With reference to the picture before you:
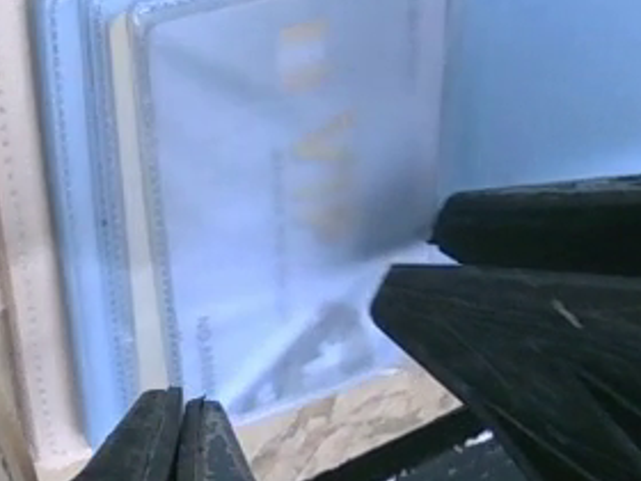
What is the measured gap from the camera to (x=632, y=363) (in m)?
0.147

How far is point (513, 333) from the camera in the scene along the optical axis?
15.9 cm

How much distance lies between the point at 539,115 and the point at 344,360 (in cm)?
6.6

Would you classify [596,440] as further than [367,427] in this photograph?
No

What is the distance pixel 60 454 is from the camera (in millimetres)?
188

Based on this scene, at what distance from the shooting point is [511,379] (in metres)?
0.166

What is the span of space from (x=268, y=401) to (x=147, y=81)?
0.265 ft

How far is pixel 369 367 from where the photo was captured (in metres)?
0.219

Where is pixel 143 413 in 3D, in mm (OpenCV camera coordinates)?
(-24, 23, 129)

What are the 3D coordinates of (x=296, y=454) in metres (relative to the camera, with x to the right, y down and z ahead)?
(-0.007, 0.055, 0.254)

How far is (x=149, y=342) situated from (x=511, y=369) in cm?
6.6

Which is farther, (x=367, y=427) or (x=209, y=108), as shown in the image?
(x=367, y=427)

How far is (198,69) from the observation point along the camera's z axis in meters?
0.160

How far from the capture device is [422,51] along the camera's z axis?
0.186 metres

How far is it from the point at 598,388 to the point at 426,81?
0.067 metres

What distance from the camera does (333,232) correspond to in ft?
0.633

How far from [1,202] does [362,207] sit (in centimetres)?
7.1

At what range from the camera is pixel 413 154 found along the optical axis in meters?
0.195

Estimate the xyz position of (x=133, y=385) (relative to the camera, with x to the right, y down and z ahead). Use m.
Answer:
(-0.036, 0.028, 0.186)

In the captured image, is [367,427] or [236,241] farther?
[367,427]
